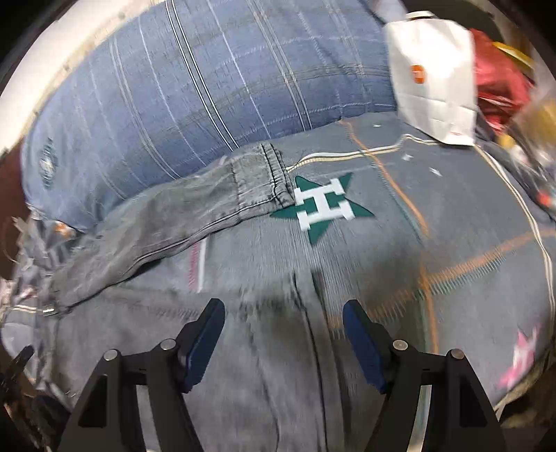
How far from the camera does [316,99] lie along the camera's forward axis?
323 mm

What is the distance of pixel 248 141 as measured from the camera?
1.233 feet

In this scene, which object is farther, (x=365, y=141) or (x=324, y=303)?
(x=365, y=141)

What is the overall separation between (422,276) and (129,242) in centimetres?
32.4

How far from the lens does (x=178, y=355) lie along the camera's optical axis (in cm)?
6.7

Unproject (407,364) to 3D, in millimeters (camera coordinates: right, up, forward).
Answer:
(46, -45, 60)

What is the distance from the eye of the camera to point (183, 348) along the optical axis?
0.231 ft

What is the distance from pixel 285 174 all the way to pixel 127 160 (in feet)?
1.184

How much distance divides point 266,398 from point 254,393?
0.037ft

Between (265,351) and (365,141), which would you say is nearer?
(265,351)

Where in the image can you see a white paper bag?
(431, 77)

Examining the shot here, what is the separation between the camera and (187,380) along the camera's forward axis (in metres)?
0.060

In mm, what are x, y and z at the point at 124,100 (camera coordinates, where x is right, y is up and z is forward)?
(-309, 280, 262)

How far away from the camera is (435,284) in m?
0.145

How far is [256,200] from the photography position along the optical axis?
9.27 inches

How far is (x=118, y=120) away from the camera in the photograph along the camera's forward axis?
0.284 m

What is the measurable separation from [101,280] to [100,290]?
2.7cm

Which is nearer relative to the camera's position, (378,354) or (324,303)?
(378,354)
